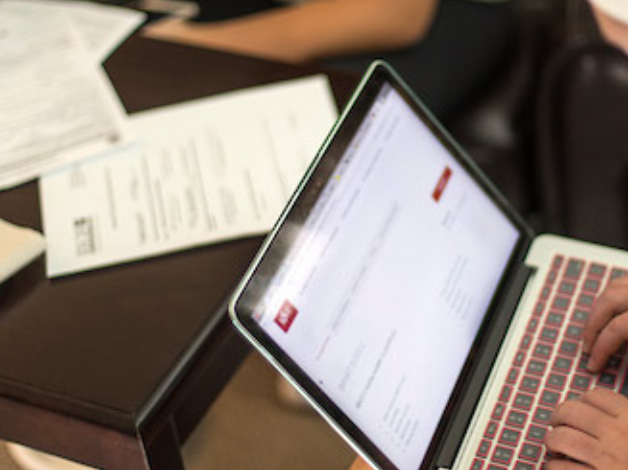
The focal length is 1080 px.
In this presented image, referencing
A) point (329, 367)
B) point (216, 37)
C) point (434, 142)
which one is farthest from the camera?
point (216, 37)

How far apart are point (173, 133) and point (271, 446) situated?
0.51 meters

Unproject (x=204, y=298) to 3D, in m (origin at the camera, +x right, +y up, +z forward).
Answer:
(-0.09, -0.05, 0.92)

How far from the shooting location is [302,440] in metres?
1.44

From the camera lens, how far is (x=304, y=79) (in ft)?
3.78

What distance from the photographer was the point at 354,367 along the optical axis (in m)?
0.85

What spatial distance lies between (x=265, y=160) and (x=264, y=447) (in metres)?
0.50

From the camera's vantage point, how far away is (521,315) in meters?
1.01

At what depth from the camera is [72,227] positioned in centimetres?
99

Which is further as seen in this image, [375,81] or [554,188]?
[554,188]

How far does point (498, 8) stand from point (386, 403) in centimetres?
94

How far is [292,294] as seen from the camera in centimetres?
82

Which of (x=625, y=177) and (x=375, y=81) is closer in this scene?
(x=375, y=81)

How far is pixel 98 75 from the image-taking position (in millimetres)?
1180

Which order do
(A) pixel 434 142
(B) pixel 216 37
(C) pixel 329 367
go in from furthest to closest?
(B) pixel 216 37, (A) pixel 434 142, (C) pixel 329 367

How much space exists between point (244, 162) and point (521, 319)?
1.00 feet

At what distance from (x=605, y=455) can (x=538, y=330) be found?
0.62 feet

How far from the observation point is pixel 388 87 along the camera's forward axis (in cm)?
95

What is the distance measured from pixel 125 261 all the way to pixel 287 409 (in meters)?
0.58

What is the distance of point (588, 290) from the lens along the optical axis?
101cm

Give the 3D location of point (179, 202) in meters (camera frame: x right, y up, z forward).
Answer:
(-0.12, 0.03, 1.01)

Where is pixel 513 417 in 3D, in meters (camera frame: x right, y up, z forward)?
(0.17, -0.16, 0.92)
